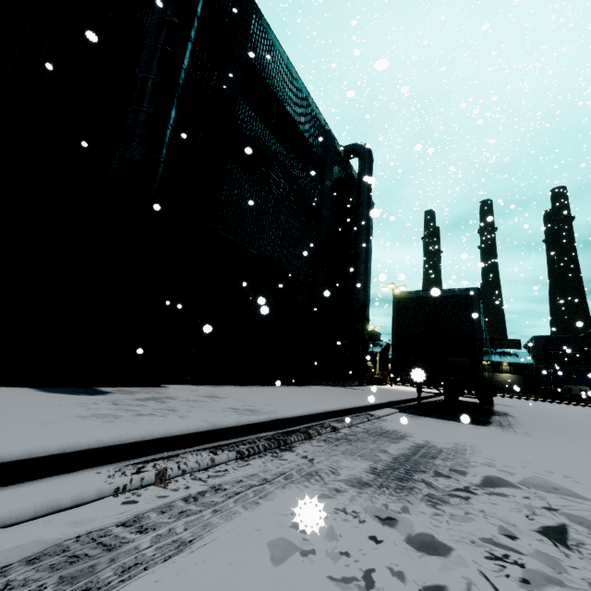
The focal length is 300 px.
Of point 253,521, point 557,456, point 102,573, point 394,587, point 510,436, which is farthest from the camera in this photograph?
point 510,436

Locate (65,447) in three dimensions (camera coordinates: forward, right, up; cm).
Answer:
(225, -175, -115)

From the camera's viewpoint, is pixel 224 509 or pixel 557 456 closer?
pixel 224 509

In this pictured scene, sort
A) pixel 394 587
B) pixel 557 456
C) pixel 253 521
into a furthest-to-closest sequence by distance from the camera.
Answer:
pixel 557 456 > pixel 253 521 > pixel 394 587

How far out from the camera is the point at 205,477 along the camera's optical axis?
2645 mm

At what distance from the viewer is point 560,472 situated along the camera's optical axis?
4.12 metres

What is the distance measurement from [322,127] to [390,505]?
62.5ft

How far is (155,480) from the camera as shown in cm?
242

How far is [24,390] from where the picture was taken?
474cm

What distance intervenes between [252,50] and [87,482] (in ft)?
49.5

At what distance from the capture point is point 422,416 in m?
9.21

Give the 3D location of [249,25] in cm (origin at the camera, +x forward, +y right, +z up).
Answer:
(1163, -180, 1063)

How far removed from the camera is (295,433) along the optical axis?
4.47 metres

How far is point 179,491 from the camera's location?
234 cm

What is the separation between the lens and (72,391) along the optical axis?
5039 millimetres

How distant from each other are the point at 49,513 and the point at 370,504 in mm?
2274

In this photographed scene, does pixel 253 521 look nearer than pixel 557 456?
Yes

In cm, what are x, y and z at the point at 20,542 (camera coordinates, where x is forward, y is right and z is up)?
(156, -145, -131)

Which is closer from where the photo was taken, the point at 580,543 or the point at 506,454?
the point at 580,543

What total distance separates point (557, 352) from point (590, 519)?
59739 mm

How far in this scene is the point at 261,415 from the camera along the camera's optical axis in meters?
4.41

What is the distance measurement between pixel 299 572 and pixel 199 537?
624 millimetres

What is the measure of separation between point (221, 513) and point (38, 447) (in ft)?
4.60
